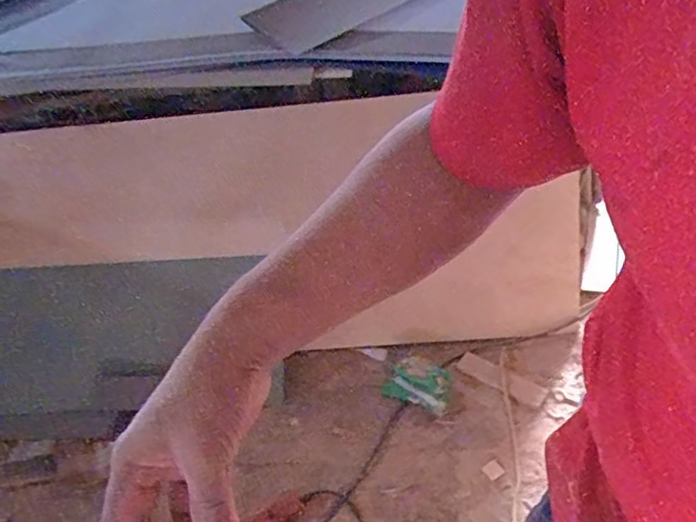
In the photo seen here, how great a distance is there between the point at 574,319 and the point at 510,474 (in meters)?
0.443

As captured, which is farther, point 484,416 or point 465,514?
point 484,416

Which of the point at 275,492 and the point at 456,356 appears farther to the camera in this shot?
the point at 456,356

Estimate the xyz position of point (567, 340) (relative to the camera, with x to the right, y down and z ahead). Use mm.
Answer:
(540, 196, 1428)

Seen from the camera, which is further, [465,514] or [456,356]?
[456,356]

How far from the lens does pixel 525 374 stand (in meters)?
1.395

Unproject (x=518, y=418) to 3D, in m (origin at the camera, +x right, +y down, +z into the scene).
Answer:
(0.397, 0.365, 1.345)

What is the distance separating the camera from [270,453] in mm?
1318

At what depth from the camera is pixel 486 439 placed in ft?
4.353

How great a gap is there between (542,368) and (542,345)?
64mm

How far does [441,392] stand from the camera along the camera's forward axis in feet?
4.522

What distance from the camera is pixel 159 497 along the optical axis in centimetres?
37.5

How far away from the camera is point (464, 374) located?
4.633 ft

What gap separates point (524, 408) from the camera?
135.3cm

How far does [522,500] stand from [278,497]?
1.696ft

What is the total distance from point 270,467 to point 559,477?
93.0 centimetres

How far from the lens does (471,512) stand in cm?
122.0

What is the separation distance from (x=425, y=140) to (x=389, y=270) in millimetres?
93

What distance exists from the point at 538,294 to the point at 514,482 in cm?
46.2

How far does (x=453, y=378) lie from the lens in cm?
139.8

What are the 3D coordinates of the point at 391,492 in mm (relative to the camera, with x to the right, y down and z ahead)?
(97, 510, 1278)
